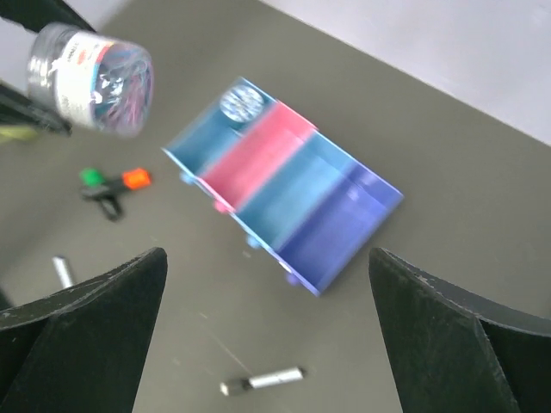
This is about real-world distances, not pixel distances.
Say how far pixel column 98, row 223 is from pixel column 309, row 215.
Close to 35.9cm.

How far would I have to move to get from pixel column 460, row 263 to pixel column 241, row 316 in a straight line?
Straight line: 31.1cm.

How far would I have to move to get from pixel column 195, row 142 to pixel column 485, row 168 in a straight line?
I get 44.1cm.

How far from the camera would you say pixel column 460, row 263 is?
Depth: 45.5cm.

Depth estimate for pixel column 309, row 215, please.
The depth is 46.0cm.

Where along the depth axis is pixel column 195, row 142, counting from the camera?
Depth: 53.1cm.

